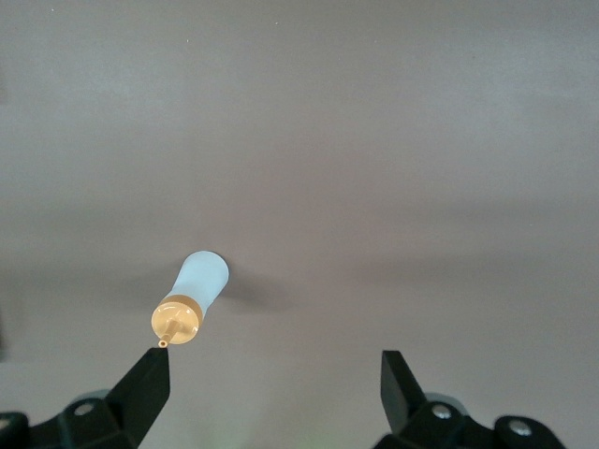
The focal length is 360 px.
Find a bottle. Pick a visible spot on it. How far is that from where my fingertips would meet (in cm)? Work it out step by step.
Where the fingertips would meet: pixel (278, 357), depth ~ 16.4 cm
Bottle: pixel (178, 318), depth ~ 39.7 cm
Forward = object depth - fingertip depth = 39.7 - 16.4 = 23.3 cm
Right of the fingertips ~ -12.5 cm
Down from the fingertips ~ 4.2 cm
Distance = sqrt(forward**2 + right**2 + down**2) = sqrt(23.3**2 + (-12.5)**2 + 4.2**2) = 26.8 cm
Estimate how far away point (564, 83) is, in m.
0.480
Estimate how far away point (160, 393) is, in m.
0.142
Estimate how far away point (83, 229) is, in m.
0.537
